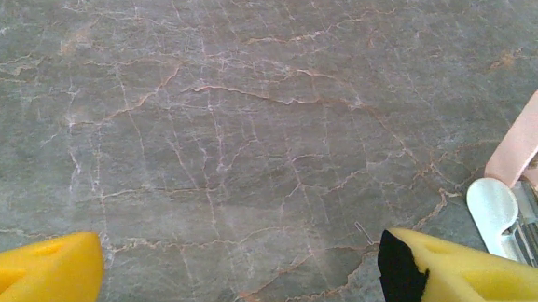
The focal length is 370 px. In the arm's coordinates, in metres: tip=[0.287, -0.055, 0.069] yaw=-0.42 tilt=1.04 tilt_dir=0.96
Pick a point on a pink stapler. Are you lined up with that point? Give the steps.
Pink stapler: at (502, 199)
Spot straight below the gripper: (193, 280)
Error right in the image ≈ 0.149 m
Error up in the image ≈ 0.040 m
Image right, in the arm's axes = (cos(yaw), sin(yaw)) = (cos(-0.42), sin(-0.42)) = (0.913, -0.408)
Image up, in the arm's axes = (-sin(yaw), cos(yaw)) = (0.408, 0.913)
Move = error right * image right + error up * image up = 0.149 * (0.913, -0.408) + 0.040 * (0.408, 0.913) = (0.152, -0.024) m
Target = tip + move = (0.287, -0.055) + (0.152, -0.024) = (0.439, -0.079) m
Length of the move = sqrt(0.152^2 + (-0.024)^2) = 0.154 m
Lined up (within 0.02 m)? 0.154 >= 0.02, so no
